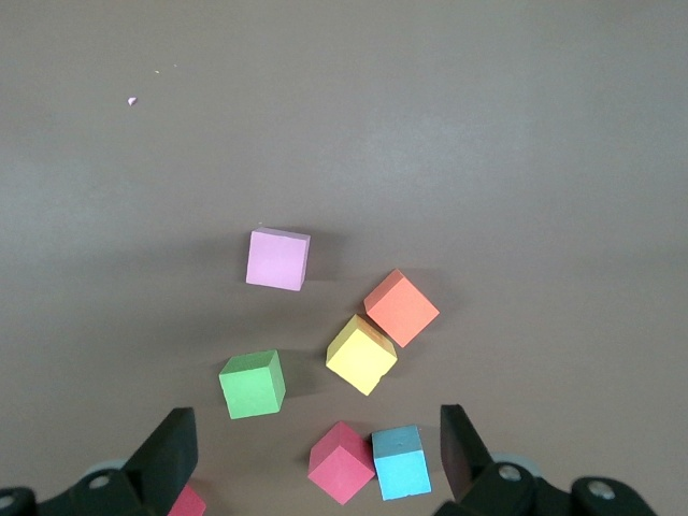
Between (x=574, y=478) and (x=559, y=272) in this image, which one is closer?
(x=559, y=272)

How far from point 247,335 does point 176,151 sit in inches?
9.72

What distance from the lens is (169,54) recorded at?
1.593ft

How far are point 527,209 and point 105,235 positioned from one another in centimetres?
52.7

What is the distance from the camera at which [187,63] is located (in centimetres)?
48.7

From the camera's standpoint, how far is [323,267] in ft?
1.729

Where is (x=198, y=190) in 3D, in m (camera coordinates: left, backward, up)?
(0.183, -0.511, 0.085)

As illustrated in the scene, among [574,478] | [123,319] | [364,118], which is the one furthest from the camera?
[574,478]

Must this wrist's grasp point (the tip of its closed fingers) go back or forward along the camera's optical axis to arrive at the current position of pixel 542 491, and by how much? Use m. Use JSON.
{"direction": "back", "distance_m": 0.062}

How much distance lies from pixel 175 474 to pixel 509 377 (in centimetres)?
50.5

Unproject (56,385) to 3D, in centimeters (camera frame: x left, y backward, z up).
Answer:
(38.4, -54.5, -16.7)

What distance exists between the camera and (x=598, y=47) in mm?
485

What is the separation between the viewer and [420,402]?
0.555 m

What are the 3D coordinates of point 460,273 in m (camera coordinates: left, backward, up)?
(-0.144, -0.528, -0.018)

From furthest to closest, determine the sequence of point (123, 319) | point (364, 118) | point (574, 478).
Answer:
point (574, 478) > point (123, 319) > point (364, 118)

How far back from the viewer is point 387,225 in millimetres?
518

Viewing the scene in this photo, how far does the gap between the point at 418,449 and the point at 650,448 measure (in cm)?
33.3

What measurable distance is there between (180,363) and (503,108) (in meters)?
0.520

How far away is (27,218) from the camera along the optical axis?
513 mm

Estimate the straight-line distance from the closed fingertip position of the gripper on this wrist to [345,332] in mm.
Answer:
347

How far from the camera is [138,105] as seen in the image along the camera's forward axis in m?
0.494

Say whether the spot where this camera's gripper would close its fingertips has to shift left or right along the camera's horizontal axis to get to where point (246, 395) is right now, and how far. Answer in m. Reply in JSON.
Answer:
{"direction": "left", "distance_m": 0.107}

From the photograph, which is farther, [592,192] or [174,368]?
[174,368]

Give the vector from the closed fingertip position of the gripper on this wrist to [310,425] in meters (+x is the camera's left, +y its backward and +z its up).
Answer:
(0.039, -0.396, -0.164)

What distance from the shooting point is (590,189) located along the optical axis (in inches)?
20.11

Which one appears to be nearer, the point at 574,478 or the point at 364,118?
the point at 364,118

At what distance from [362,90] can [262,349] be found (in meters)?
0.347
